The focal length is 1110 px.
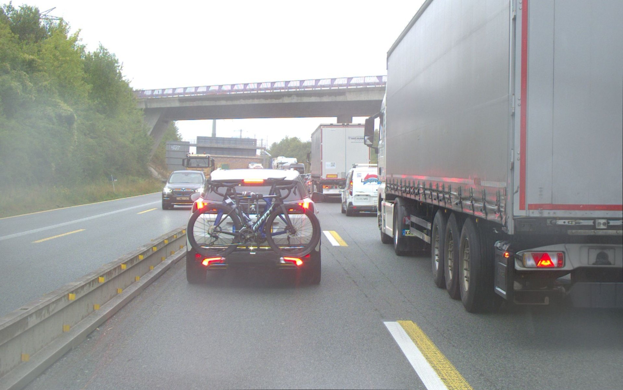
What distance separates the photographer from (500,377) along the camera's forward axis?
29.3 feet

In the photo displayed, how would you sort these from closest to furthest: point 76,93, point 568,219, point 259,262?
point 568,219 < point 259,262 < point 76,93

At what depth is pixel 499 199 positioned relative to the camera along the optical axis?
915cm

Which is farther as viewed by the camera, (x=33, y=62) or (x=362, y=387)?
(x=33, y=62)

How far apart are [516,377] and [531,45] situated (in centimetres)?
267

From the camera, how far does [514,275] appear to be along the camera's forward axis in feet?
30.1

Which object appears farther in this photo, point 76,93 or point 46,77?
point 76,93

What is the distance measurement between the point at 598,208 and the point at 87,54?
2819 inches

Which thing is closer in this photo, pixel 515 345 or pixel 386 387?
pixel 386 387

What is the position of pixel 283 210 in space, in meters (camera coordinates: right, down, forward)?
(-0.31, 0.23, 13.67)

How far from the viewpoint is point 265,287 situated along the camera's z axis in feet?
45.3

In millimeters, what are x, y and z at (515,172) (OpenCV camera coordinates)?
(1698, -151, 9176)

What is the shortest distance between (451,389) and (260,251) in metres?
6.03

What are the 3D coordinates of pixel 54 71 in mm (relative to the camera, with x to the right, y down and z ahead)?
(-15015, -6991, 65397)

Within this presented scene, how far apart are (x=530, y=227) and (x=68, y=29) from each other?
238ft

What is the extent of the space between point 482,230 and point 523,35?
1619 mm

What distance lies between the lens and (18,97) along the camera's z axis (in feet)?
188

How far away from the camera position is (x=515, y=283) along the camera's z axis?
9129mm

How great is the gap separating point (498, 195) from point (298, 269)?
15.7 ft

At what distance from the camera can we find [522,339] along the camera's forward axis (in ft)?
30.4

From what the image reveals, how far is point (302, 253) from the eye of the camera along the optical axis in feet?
45.2

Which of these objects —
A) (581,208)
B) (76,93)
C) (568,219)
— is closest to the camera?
(581,208)

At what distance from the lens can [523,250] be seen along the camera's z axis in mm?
9195
